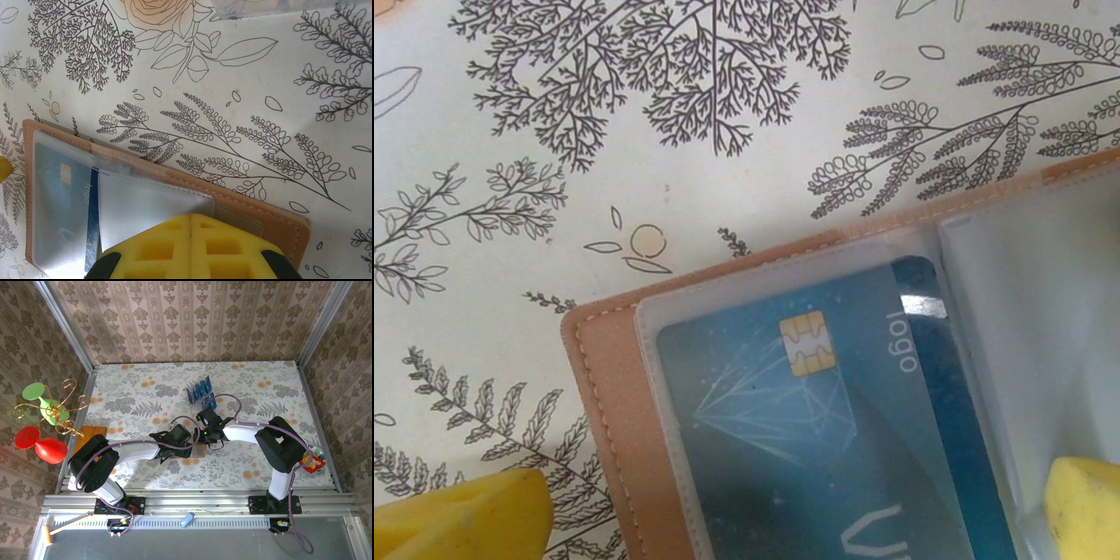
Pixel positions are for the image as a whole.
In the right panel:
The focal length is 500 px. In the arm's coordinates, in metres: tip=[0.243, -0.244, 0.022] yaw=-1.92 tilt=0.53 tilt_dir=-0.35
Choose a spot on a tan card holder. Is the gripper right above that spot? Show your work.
Tan card holder: at (605, 422)
Where the gripper would land: (796, 488)
Error right in the image: about -0.039 m
Error up in the image: about 0.011 m
Image right, in the arm's axes = (cos(yaw), sin(yaw)) = (cos(-1.92), sin(-1.92)) = (-0.342, -0.940)
Image up, in the arm's axes = (-sin(yaw), cos(yaw)) = (0.940, -0.342)
Move = error right * image right + error up * image up = -0.039 * (-0.342, -0.940) + 0.011 * (0.940, -0.342) = (0.024, 0.033) m
Goal = tip + move = (0.243, -0.244) + (0.024, 0.033) = (0.267, -0.211) m
Length of the move = sqrt(0.024^2 + 0.033^2) = 0.041 m
Lined up (within 0.02 m)? 0.041 >= 0.02, so no
